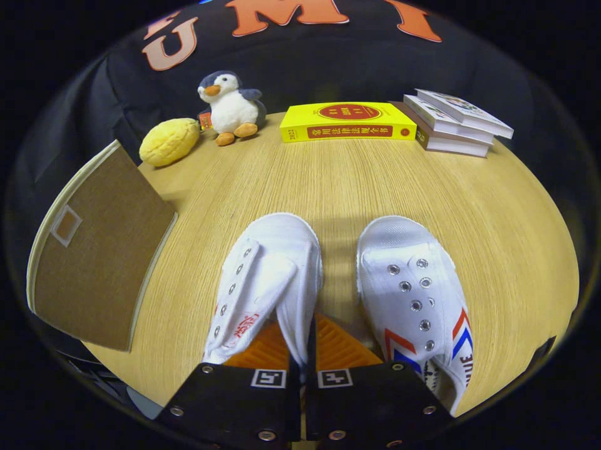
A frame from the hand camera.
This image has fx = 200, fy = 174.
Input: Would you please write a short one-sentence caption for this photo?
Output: A pair of white shoes sits in front of a gripper, with a toy penguin and some books behind them.
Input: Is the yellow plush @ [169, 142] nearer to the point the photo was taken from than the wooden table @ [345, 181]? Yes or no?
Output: no
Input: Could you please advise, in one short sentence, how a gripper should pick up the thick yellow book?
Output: Grip it firmly across its closed covers so that it doesn't fall open or slip.
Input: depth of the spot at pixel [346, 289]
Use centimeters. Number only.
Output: 17.4
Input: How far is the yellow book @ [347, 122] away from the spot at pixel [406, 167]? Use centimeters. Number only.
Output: 14.6
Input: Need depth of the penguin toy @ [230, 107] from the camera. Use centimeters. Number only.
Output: 36.8
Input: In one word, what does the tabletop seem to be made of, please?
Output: Wood
